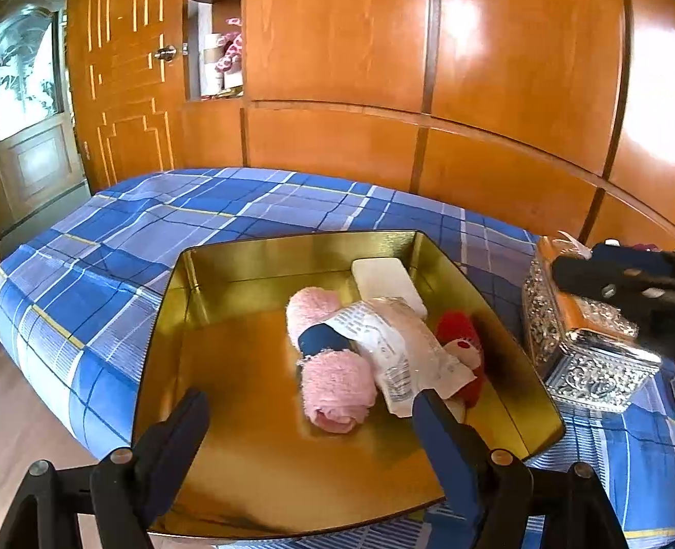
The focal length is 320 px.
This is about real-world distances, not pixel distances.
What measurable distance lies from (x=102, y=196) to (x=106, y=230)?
0.238 m

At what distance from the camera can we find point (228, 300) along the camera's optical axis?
321mm

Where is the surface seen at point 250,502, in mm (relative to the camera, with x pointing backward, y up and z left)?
(-162, -151, 56)

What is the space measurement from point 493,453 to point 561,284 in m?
0.100

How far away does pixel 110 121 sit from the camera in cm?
112.9

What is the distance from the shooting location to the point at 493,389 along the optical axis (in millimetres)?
242

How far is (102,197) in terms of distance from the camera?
576 mm

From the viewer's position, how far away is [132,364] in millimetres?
234

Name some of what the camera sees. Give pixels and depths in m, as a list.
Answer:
- blue plaid bed (119, 235): 0.426 m
- white plastic packet (395, 343): 0.211 m
- red plush toy (459, 338): 0.249 m
- white block (385, 276): 0.341 m
- gold tray (231, 409): 0.219 m
- rolled pink towel (339, 399): 0.194 m

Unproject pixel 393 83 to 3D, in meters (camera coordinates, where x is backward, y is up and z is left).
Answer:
(-0.504, 0.359, -0.111)

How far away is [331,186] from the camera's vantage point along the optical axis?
1.940ft

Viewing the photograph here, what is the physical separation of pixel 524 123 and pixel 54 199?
141.22 inches

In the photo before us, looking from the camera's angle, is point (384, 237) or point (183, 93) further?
point (183, 93)

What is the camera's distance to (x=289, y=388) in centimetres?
24.1

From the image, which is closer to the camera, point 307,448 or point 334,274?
point 307,448

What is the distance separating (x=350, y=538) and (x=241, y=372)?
162 mm

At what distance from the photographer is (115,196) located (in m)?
0.571

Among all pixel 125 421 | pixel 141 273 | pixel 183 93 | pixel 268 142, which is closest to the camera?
pixel 125 421
